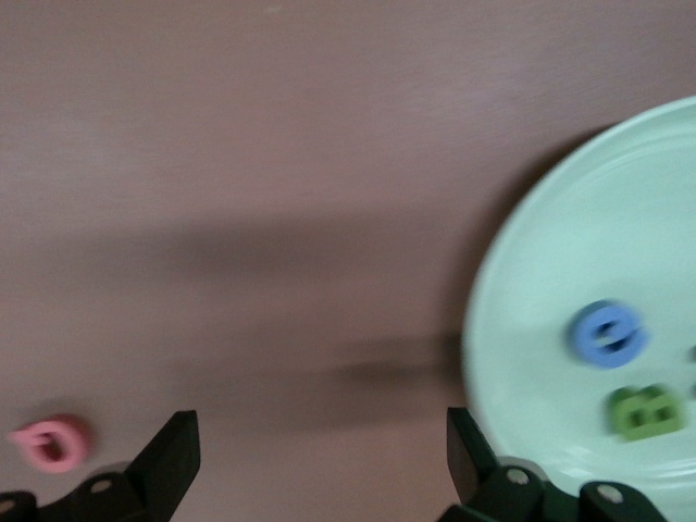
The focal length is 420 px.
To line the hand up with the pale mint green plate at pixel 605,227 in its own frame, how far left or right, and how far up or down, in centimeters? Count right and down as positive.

[+12.6, -7.2]

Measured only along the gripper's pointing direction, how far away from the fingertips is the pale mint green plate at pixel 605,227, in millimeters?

32

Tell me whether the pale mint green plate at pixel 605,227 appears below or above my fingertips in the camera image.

above

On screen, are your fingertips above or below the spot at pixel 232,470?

above

